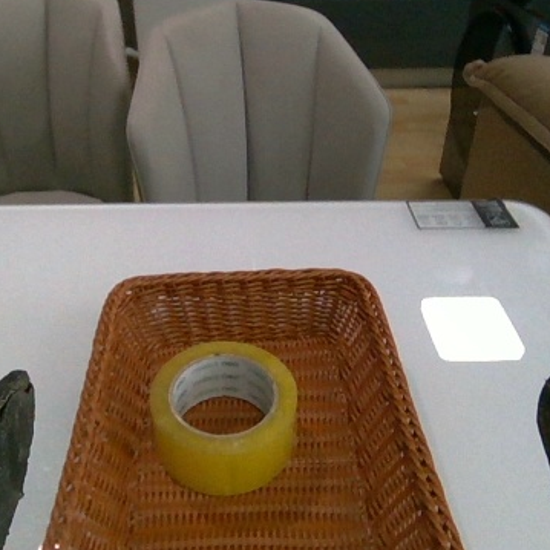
[request] Quick sanity check: is the brown basket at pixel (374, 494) closer than 200mm to the end effector tips? Return a boolean.
[reply] False
